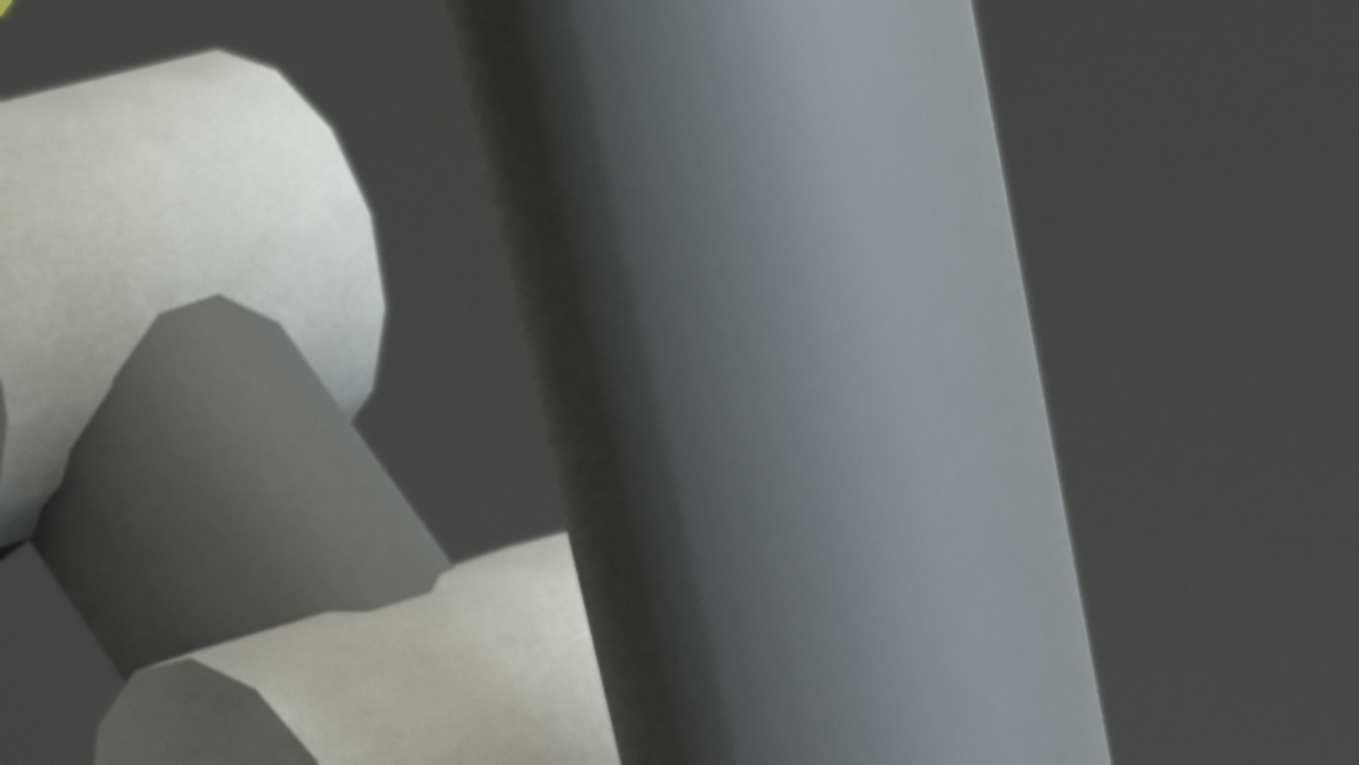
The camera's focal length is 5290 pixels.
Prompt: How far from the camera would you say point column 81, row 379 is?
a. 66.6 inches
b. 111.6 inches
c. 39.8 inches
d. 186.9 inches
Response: c

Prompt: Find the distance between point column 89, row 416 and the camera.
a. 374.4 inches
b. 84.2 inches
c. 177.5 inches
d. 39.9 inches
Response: d

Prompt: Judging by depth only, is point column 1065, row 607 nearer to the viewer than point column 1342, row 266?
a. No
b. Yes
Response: b

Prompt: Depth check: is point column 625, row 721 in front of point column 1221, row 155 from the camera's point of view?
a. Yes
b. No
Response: a

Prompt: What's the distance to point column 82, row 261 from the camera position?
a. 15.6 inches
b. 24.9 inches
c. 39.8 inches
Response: c

